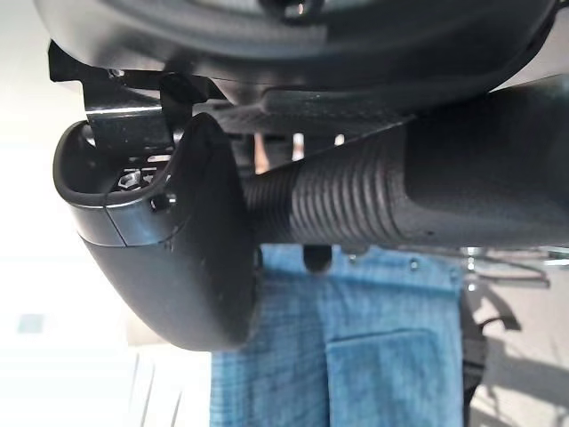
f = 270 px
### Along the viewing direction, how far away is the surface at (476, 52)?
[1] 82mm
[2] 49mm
1

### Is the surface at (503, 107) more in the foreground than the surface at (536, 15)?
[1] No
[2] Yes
1

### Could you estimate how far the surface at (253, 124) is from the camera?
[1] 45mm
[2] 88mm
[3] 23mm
2

